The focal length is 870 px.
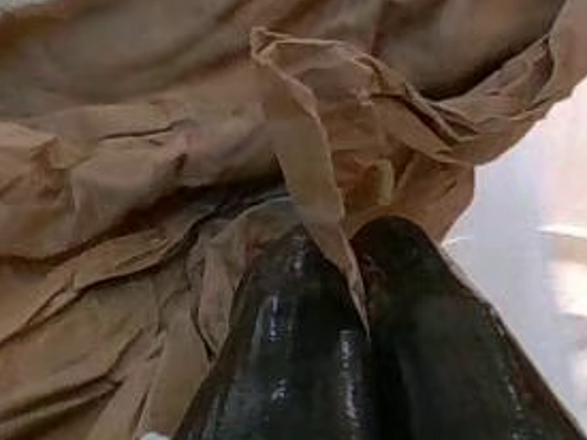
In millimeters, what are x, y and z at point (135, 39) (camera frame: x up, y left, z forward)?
(32, 28, 152)

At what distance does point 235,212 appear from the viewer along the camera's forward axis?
0.12 m

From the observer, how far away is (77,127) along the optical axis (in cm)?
13.8

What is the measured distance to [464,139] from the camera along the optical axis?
116 mm

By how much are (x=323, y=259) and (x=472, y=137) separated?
45 mm

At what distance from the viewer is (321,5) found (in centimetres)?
13.9

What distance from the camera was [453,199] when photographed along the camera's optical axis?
128 mm

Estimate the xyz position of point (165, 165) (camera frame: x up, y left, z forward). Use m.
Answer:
(0.008, 0.019, 0.125)

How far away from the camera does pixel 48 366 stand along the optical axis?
10.9 cm

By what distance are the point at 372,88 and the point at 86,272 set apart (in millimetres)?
46

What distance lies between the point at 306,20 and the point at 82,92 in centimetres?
4.2

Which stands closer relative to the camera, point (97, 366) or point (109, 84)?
point (97, 366)

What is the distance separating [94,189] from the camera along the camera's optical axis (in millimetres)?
124

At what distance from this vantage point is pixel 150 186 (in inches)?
4.84

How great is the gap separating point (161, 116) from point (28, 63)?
0.113 ft

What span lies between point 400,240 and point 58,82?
9.0 cm

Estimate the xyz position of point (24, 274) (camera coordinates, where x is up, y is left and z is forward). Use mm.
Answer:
(-7, 37, 117)

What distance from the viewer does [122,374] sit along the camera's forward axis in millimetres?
108

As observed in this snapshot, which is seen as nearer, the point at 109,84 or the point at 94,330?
the point at 94,330
